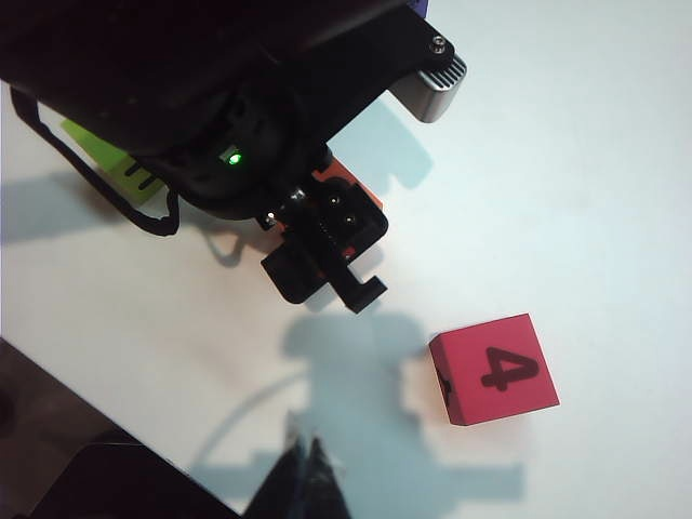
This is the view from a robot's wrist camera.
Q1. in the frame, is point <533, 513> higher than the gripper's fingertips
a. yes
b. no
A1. b

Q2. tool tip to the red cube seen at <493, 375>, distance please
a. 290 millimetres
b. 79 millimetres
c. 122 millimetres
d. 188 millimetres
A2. d

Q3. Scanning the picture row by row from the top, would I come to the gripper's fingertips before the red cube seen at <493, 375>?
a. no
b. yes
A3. a

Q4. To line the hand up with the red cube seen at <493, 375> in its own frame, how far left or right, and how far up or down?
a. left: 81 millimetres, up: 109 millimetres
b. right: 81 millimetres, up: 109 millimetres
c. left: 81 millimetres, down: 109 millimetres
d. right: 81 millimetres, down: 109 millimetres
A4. d

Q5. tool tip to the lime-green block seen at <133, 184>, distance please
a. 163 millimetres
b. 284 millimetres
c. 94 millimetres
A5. b

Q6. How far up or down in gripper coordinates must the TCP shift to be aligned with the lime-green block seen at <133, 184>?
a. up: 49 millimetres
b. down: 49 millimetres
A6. b

